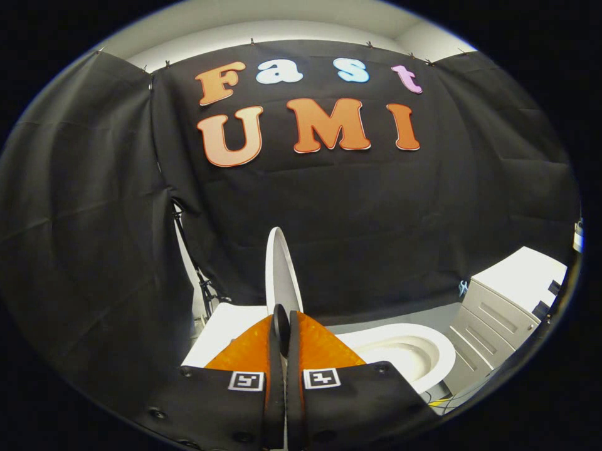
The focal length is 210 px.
### What distance separates point 142,352 from the camera?
Around 49.3 centimeters

### If I'm looking through this camera, how far away is point 353,292?
Around 117.9 centimeters

### I wonder if point 204,265 is further away from the camera than point 338,126. (Y/N)
Y

### What's the z-distance of point 429,241 from the camera?
Around 106.9 centimeters

